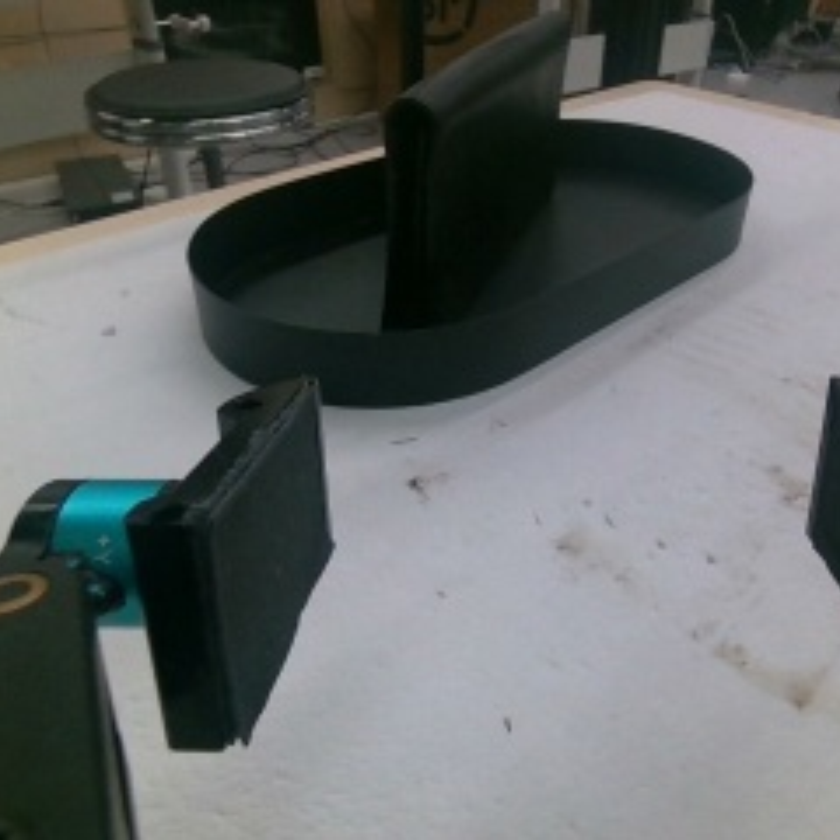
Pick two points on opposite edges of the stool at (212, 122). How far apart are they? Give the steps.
Physical size ≈ 28.1 cm
Opposite edges: (92, 122), (306, 122)
Size in pixels = 306 - 92 = 214 px
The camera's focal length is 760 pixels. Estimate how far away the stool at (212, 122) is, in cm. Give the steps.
Depth = focal length * physical size / size in pixels = 760 * 28.1 / 214 = 99.8 cm
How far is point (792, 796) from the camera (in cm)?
15.7
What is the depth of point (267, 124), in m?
1.058
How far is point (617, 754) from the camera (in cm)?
16.4
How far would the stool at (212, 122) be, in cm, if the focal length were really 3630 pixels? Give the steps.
Depth = focal length * physical size / size in pixels = 3630 * 28.1 / 214 = 476.6 cm
